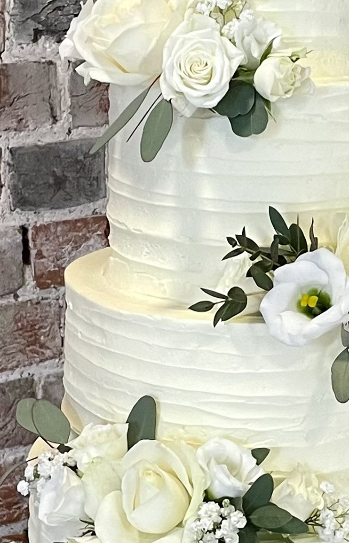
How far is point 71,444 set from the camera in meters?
0.92

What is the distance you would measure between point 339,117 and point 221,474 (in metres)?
0.26

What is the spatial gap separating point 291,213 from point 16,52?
1.88ft

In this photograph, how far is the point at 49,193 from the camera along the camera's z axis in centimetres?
146

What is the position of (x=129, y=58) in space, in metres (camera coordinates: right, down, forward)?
(-0.03, -0.14, 0.92)

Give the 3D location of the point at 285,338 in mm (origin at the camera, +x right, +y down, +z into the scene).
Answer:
(71, 43, 856)

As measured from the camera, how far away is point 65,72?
145cm

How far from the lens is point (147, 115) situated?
0.93 m

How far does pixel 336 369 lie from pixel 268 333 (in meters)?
0.05

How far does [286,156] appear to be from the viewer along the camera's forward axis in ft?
2.98

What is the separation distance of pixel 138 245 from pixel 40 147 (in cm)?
49

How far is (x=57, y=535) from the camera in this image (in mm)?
949

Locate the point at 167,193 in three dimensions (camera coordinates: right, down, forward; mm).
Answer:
(-5, -55, 947)

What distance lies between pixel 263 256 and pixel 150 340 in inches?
3.9

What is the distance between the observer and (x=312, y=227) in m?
0.90

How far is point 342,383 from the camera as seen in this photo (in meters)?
0.87

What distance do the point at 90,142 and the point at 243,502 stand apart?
2.27 feet

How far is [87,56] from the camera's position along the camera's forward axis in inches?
37.3
